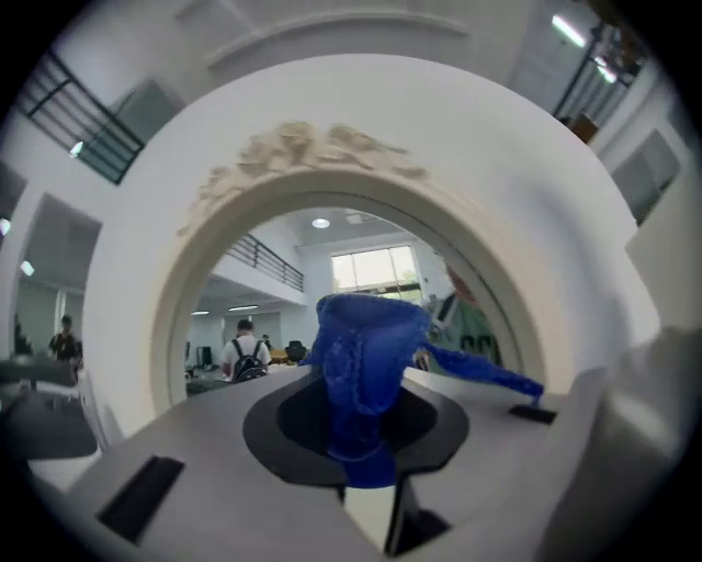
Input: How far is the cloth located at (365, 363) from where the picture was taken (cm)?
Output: Roughly 8.3 cm.
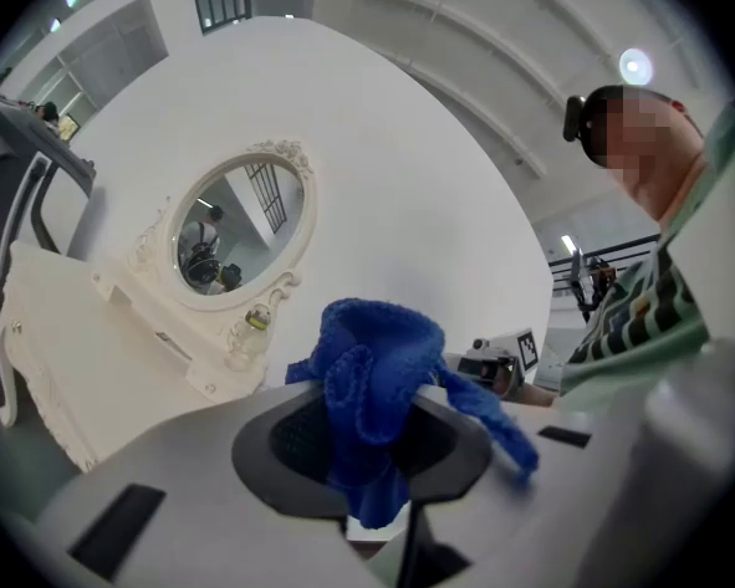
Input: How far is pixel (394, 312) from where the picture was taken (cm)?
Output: Roughly 9.3 cm.
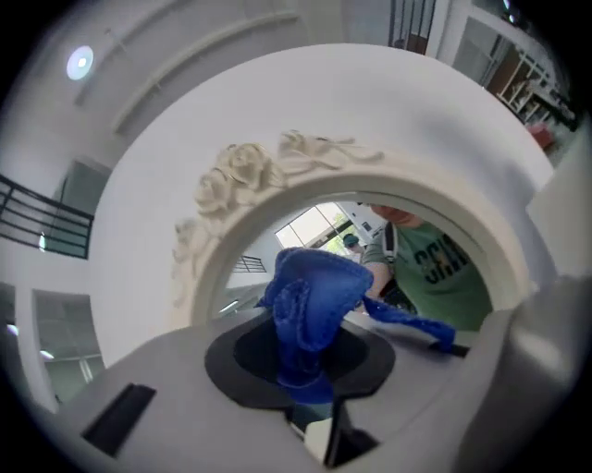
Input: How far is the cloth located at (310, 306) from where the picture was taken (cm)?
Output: Roughly 8.4 cm.
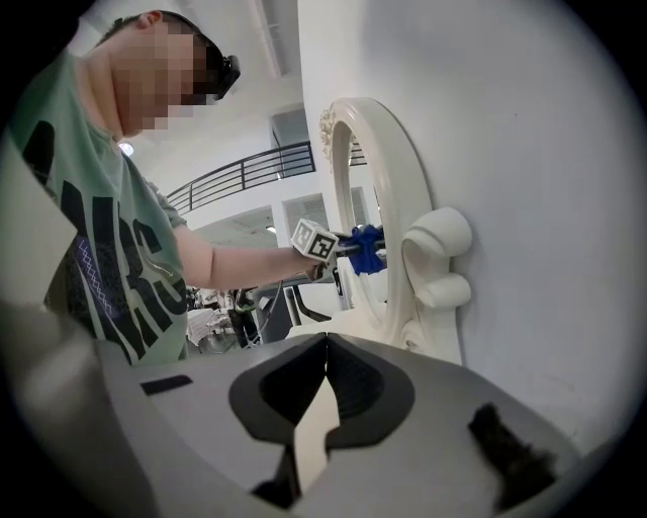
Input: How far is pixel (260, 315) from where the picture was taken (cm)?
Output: Roughly 103.5 cm.
